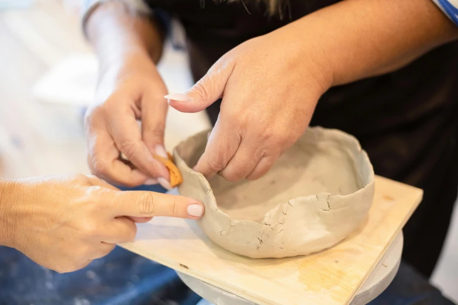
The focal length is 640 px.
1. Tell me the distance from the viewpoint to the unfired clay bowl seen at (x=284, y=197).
66.5 cm
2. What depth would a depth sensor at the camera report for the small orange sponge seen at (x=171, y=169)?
63.4 cm
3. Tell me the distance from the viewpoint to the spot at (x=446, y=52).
72.6 cm
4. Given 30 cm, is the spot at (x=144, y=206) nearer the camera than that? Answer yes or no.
no
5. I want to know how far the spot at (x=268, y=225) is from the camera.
56.1 cm
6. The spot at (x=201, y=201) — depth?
60.6 cm
